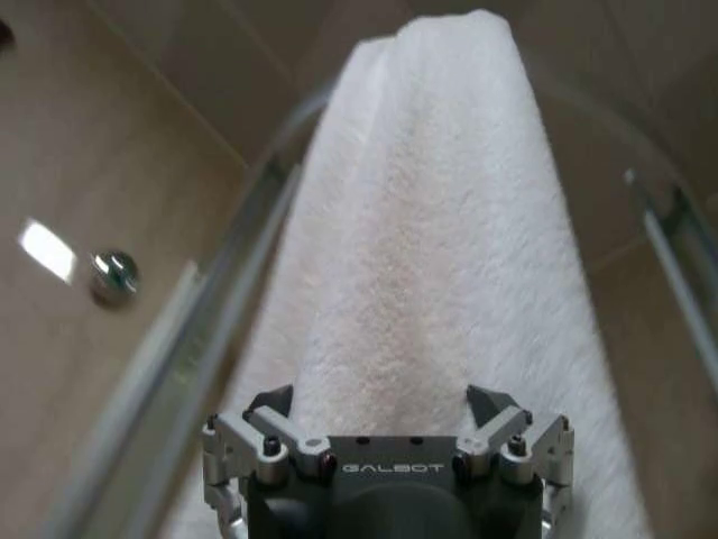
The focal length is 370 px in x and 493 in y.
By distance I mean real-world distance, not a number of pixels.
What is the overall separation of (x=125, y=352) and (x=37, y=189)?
1.018 ft

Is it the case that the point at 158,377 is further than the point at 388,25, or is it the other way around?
the point at 388,25

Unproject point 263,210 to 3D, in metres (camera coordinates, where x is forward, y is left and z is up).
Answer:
(0.556, 0.150, 0.076)

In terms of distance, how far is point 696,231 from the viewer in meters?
0.450

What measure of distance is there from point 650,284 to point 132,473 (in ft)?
3.500

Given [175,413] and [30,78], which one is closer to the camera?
[175,413]

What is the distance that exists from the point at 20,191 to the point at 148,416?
2.075 ft

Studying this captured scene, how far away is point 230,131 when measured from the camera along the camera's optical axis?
108.6 centimetres

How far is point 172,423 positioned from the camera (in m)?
0.354

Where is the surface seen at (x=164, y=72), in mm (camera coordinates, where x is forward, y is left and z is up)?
(1043, 566, 442)

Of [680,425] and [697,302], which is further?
[680,425]

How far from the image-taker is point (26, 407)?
61.7 centimetres

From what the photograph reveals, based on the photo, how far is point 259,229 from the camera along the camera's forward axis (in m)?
0.524

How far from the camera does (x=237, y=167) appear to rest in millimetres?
1113

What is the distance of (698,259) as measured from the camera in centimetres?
42.5

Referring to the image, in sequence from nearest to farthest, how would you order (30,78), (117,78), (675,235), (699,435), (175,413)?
(175,413), (675,235), (699,435), (30,78), (117,78)

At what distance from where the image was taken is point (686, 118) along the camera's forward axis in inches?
29.49

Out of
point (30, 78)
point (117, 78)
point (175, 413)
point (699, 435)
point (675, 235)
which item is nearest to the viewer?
point (175, 413)

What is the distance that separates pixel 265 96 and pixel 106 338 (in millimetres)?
591

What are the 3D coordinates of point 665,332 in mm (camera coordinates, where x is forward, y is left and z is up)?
(808, -679, -92)

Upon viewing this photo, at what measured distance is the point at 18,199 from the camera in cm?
72.0

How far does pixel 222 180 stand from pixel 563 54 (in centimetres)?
89.2

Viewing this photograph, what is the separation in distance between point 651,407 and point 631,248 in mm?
328
